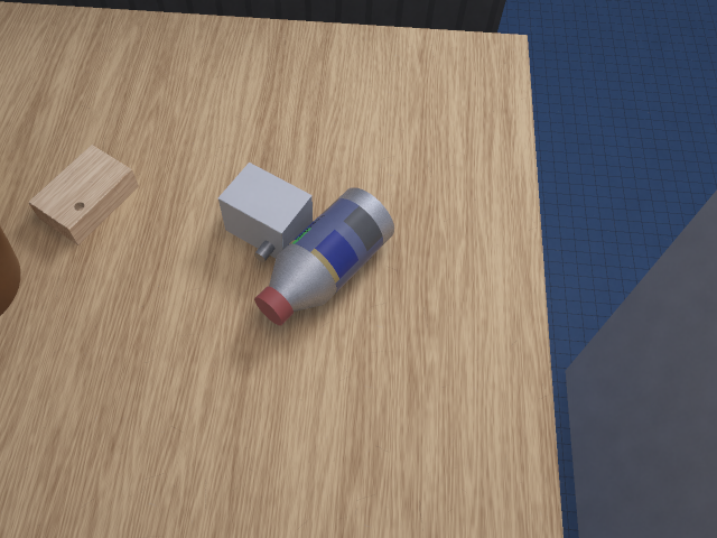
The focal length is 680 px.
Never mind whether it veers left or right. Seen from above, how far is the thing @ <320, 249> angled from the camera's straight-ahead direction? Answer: 36 degrees
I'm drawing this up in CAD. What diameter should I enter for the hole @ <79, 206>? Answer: 0.009m
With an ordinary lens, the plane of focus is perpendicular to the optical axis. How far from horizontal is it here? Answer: 30 degrees
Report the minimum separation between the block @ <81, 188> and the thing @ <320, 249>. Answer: 0.162m
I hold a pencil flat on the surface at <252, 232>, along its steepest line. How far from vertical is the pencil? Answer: 0 degrees
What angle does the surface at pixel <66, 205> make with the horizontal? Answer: 0 degrees
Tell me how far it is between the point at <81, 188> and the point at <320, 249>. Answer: 0.226m
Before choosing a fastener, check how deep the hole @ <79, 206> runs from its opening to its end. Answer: 0.008m
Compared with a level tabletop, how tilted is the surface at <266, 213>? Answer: 0 degrees
